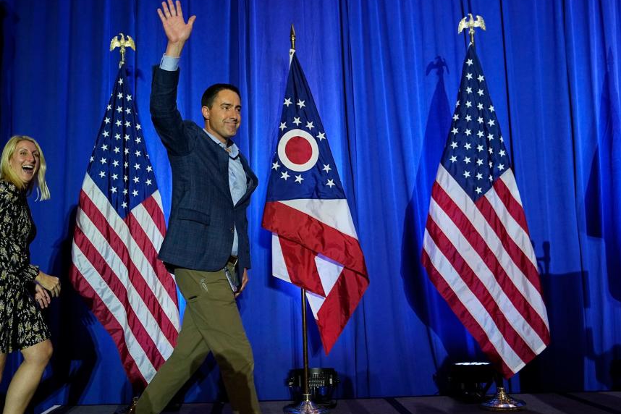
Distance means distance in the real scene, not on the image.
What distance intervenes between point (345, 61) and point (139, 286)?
231cm

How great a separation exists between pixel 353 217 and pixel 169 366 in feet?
7.62

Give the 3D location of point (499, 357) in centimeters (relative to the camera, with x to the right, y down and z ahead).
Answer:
(117, 94, 364)

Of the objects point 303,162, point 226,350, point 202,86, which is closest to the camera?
point 226,350

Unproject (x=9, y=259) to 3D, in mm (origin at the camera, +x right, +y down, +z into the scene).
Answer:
(-1370, 237, 2553)

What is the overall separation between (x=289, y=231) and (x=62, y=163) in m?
1.90

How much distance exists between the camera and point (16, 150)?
2.69 metres

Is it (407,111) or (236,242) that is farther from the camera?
(407,111)

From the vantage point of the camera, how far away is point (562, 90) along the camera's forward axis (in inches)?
183

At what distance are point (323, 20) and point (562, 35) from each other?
1866 mm

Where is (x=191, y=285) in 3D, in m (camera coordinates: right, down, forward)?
(-0.47, 0.31, 2.23)

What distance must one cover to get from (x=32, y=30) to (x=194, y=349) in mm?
3329

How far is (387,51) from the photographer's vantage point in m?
4.64

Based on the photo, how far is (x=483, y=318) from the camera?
369 cm

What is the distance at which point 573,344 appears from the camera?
4362 millimetres

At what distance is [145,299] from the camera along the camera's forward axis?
3.65 metres

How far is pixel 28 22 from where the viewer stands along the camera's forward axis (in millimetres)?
4477

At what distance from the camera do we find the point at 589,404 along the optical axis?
379cm

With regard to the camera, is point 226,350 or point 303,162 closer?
point 226,350

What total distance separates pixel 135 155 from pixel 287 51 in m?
1.50

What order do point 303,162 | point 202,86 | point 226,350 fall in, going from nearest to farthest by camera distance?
point 226,350
point 303,162
point 202,86

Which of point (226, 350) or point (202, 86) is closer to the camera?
point (226, 350)

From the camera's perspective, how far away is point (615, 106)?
4.69 m
